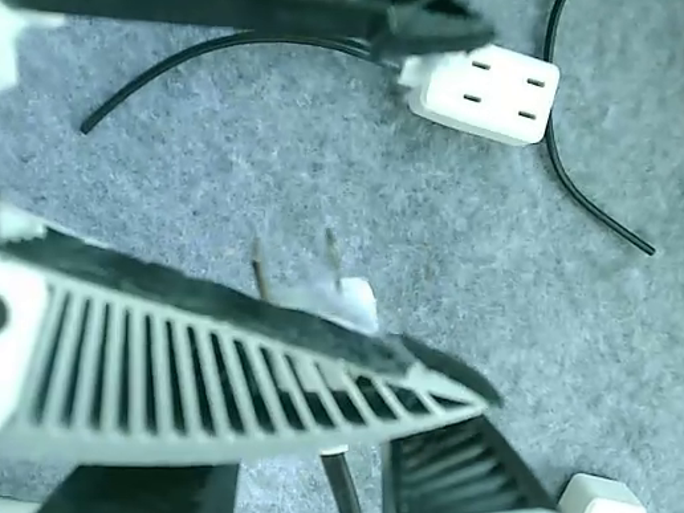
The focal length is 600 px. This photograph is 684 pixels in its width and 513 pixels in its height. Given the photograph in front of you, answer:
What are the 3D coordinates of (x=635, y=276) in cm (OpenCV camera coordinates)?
(12.8, 0.9, 26.4)

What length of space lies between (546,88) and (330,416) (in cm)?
17.8

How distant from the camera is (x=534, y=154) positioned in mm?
245

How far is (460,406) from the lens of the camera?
0.086 m

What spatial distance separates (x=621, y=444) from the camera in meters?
0.285

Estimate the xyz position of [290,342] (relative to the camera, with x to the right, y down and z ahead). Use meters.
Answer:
(-0.007, 0.011, 0.077)

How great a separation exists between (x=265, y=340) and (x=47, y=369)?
0.025m

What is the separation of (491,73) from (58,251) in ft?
0.584

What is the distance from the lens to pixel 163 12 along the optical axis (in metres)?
0.076

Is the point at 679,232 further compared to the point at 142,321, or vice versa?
the point at 679,232

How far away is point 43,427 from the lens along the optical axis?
2.70 inches

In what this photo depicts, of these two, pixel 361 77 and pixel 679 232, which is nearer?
pixel 361 77

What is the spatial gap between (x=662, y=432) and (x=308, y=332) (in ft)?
0.879

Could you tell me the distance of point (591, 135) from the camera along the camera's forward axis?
0.246 meters

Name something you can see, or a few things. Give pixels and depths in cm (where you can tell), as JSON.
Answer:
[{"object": "white two-prong plug", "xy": [349, 302]}, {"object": "white outlet socket", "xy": [483, 93], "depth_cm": 21.5}]

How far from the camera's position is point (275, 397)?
0.078m

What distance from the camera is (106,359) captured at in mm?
71

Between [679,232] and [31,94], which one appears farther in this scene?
[679,232]
